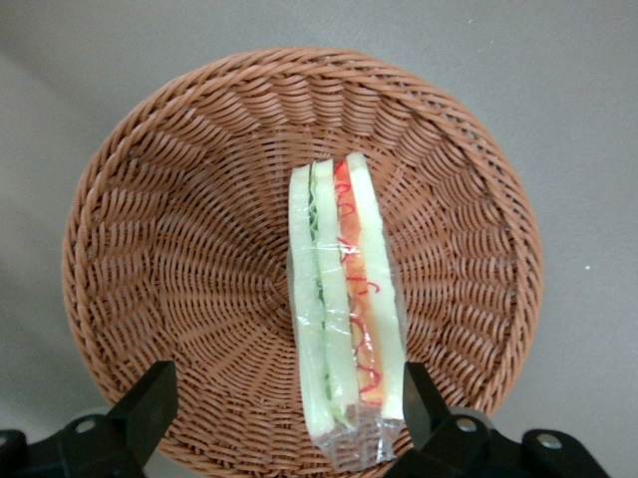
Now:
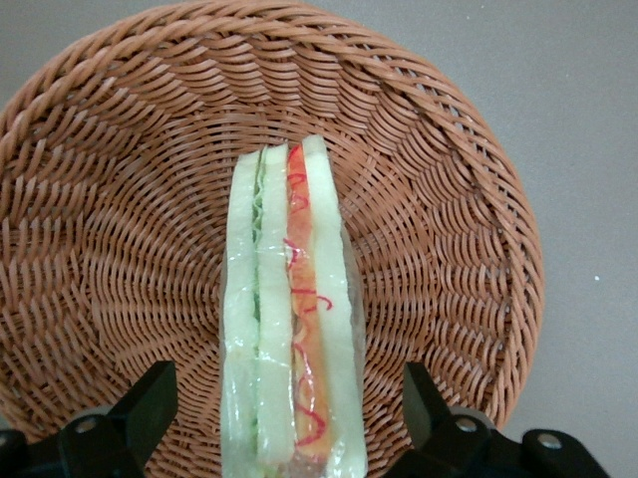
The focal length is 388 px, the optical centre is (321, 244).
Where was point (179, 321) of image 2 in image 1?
[236, 307]
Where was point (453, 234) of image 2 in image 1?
[467, 232]
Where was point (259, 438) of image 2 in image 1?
[332, 387]
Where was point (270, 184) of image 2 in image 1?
[322, 193]
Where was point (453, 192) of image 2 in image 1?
[468, 198]
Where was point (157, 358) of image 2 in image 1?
[215, 339]
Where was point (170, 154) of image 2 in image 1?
[231, 167]
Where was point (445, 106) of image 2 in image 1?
[463, 130]
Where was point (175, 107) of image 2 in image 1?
[237, 128]
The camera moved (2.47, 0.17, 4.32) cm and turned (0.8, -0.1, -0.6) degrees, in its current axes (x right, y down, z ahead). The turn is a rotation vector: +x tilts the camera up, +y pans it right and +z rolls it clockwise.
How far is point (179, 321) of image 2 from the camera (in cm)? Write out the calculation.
Match in image 1: (236, 307)
Lens distortion: small
Corrected for the turn = (236, 307) rotated by (-0.8, 0.1, 0.6) degrees = (236, 312)
Shift in x = 236 - 179 = 57 px
Pixels from centre = 236 - 321 = -85 px
Depth = (focal length · move right - pixels from centre · move ahead) / shift = (388 · 2.47 - (-85) · 4.32) / 57 = (958.36 - (-367.2)) / 57 = 1325.56 / 57 = 23.3 cm
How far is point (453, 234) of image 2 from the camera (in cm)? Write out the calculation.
Match in image 1: (467, 232)
Lens distortion: small
Corrected for the turn = (467, 232) rotated by (-0.8, 0.1, 0.6) degrees = (468, 239)
Shift in x = 468 - 453 = 15 px
Pixels from centre = 468 - 321 = 147 px
Depth = (focal length · move right - pixels from centre · move ahead) / shift = (388 · 2.47 - 147 · 4.32) / 15 = (958.36 - 635.04) / 15 = 323.32 / 15 = 21.6 cm
